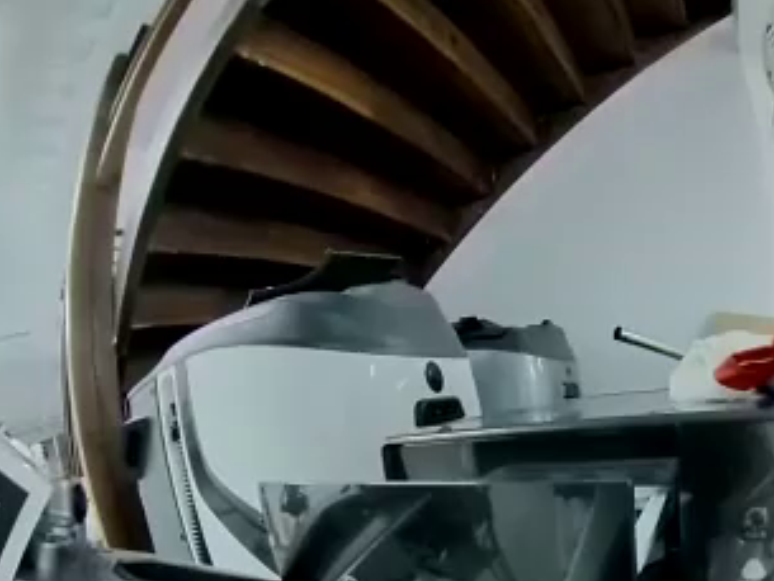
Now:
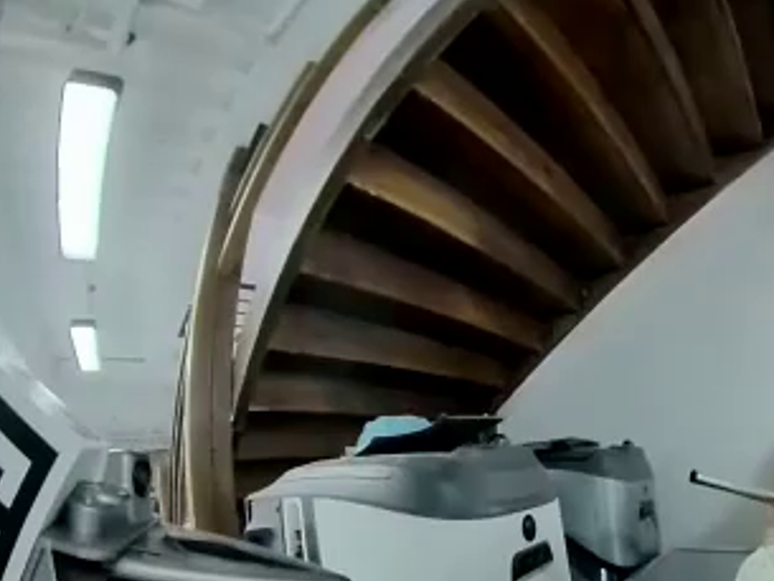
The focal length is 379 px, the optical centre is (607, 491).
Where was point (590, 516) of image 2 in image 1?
[508, 394]
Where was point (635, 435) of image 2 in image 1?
[554, 317]
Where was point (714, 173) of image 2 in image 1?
[634, 53]
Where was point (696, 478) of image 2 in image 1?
[621, 335]
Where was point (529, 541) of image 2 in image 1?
[435, 392]
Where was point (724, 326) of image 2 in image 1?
[646, 205]
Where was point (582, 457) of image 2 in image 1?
[496, 335]
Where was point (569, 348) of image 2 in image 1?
[480, 237]
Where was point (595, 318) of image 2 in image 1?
[507, 203]
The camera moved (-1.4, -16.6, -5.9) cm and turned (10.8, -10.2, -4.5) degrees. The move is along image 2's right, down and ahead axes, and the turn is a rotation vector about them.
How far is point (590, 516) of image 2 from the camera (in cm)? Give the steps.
Same point in image 1: (508, 394)
Lens distortion: small
Without the rotation = (508, 394) rotated by (-10.8, 10.2, 4.5) degrees = (584, 465)
Disparity in y = 465 − 516 = -51 px
Pixels from centre = 465 − 491 = -26 px
Depth = (focal length × move down − pixels from centre × move ahead) ÷ disparity = (379 × (-16.6) − (-26) × (-5.9)) ÷ (-51) = (-6291.4 − 153.4) ÷ (-51) = -6444.8 ÷ (-51) = 126.4 cm
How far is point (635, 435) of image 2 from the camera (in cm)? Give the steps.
Same point in image 1: (554, 317)
Lens distortion: too large to triangulate
Depth ≈ 176.7 cm
